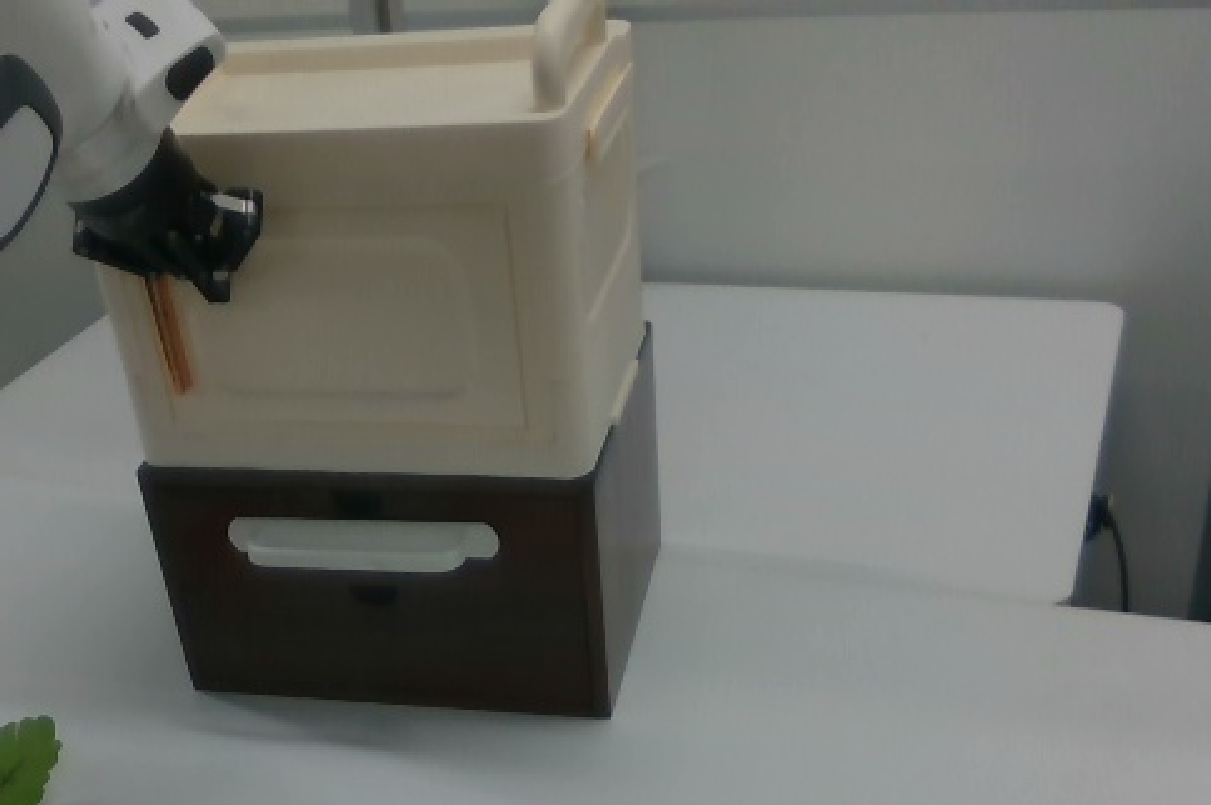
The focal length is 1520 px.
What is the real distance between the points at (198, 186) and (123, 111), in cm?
10.6
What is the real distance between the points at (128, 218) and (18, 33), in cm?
16.3
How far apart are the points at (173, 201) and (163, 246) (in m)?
0.071
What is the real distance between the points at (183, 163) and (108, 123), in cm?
9.0
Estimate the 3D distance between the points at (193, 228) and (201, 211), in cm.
2.1
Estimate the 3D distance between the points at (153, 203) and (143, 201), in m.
0.008
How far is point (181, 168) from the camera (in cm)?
88.4
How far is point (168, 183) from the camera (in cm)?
87.4
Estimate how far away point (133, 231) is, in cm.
88.8
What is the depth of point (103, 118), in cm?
79.9
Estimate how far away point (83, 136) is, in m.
0.799
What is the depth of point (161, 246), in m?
0.954
